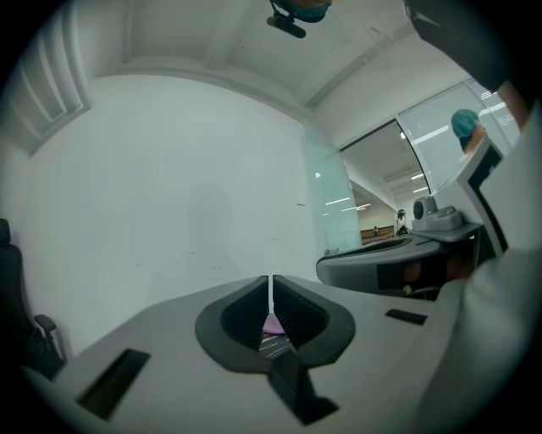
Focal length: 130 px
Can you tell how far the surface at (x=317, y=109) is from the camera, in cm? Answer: 188.1 centimeters.
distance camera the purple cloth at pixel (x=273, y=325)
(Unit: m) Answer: 0.478 meters.
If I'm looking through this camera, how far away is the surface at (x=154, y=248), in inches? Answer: 18.7 inches.
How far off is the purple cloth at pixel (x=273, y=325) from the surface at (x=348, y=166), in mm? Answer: 2692 millimeters.
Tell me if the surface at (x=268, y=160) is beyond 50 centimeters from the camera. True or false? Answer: True.
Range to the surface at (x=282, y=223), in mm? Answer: 878 millimeters.
